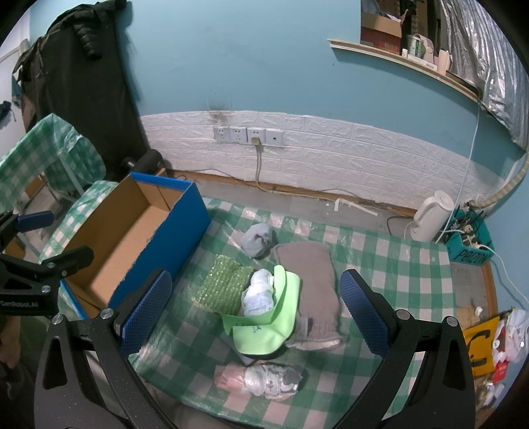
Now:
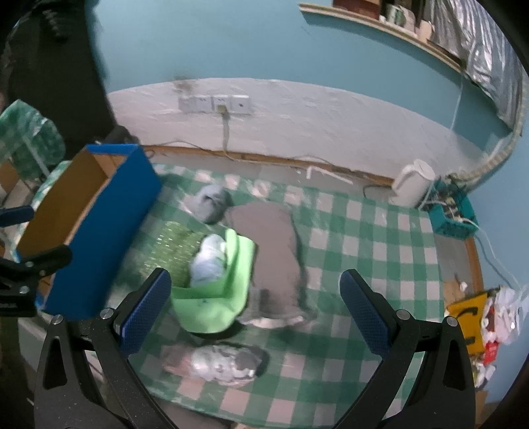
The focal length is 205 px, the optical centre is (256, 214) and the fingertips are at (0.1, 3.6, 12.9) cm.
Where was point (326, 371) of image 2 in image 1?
[354, 387]
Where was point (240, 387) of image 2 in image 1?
[282, 400]
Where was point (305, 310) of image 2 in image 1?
[341, 335]
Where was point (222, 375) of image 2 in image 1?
[271, 389]
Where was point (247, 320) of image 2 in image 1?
[291, 344]
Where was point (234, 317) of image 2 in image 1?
[283, 341]
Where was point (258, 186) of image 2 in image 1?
[300, 226]
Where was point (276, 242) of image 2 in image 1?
[318, 276]
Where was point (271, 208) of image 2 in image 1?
[312, 246]
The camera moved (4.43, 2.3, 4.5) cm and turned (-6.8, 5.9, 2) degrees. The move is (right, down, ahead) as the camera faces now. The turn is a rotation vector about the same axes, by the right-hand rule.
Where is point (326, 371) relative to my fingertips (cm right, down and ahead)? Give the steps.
In image 1: (354, 387)
Lens distortion: too large to triangulate
Depth ≈ 20.8 cm
Right of the camera ≈ 9.8 cm
Down from the camera ≈ 21.9 cm
From the fingertips = (right, down, depth) − fingertips = (9.8, 21.9, 20.8) − (0.1, 3.6, 12.9) = (9.7, 18.3, 7.9) cm
Would the fingertips close on that exact spot? no
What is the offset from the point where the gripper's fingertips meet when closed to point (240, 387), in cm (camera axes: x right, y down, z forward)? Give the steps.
In image 1: (282, 400)
Lens distortion: too large to triangulate
Depth ≈ 19.1 cm
Right of the camera ≈ -1.9 cm
Down from the camera ≈ 22.2 cm
From the fingertips = (right, down, depth) − fingertips = (-1.9, 22.2, 19.1) − (0.1, 3.6, 12.9) = (-2.0, 18.6, 6.2) cm
Would the fingertips close on that exact spot? no
